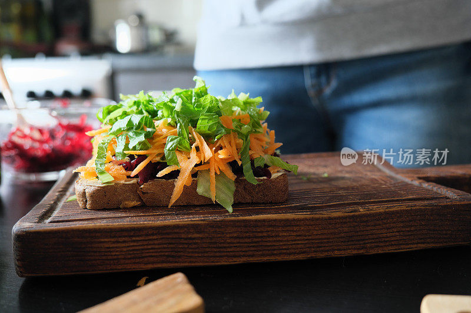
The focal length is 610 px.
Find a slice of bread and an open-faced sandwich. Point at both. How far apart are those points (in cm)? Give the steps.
Slice of bread: at (165, 190), depth ≈ 33.3 cm
Open-faced sandwich: at (182, 152), depth ≈ 33.0 cm
Difference in the image plane ≈ 2.2 cm
Depth difference = 33.3 - 33.0 = 0.3 cm
Total distance = sqrt(difference in the image plane^2 + depth difference^2) = sqrt(2.2^2 + 0.3^2) = 2.2 cm
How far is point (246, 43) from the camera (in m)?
0.47
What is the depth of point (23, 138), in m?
0.43
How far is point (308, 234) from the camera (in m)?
0.31
